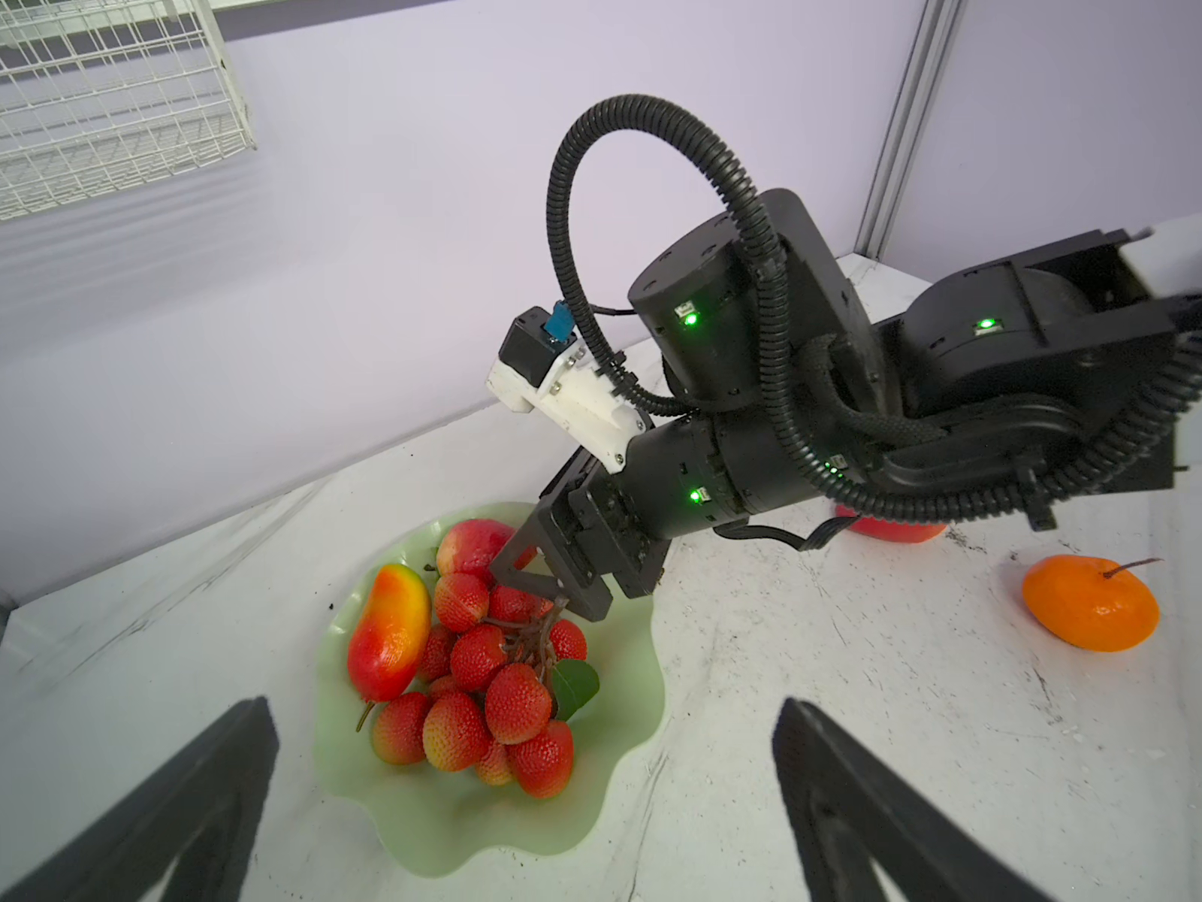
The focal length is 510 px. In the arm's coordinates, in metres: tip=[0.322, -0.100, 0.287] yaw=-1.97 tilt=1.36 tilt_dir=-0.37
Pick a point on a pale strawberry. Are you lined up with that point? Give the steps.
Pale strawberry: at (458, 740)
Where the gripper would land, going straight down: below the picture
Error right in the picture ~ -0.063 m
Error up in the picture ~ 0.086 m
Picture right, in the arm's axes = (cos(yaw), sin(yaw)) = (cos(-1.97), sin(-1.97)) = (-0.389, -0.921)
Picture up, in the arm's axes = (-sin(yaw), cos(yaw)) = (0.921, -0.389)
Move = error right * picture right + error up * picture up = -0.063 * (-0.389, -0.921) + 0.086 * (0.921, -0.389) = (0.104, 0.025) m
Goal = tip + move = (0.322, -0.100) + (0.104, 0.025) = (0.426, -0.075) m
Length of the move = sqrt(0.104**2 + 0.025**2) = 0.107 m
Lined up (within 0.02 m)? 0.107 >= 0.02, so no
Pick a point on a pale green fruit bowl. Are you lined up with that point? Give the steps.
Pale green fruit bowl: at (443, 815)
Where the gripper would land, going straight down: below the picture
Error right in the picture ~ -0.075 m
Error up in the picture ~ 0.059 m
Picture right, in the arm's axes = (cos(yaw), sin(yaw)) = (cos(-1.97), sin(-1.97)) = (-0.389, -0.921)
Picture up, in the arm's axes = (-sin(yaw), cos(yaw)) = (0.921, -0.389)
Move = error right * picture right + error up * picture up = -0.075 * (-0.389, -0.921) + 0.059 * (0.921, -0.389) = (0.084, 0.046) m
Goal = tip + move = (0.322, -0.100) + (0.084, 0.046) = (0.406, -0.054) m
Length of the move = sqrt(0.084**2 + 0.046**2) = 0.096 m
Lined up (within 0.02 m)? 0.096 >= 0.02, so no
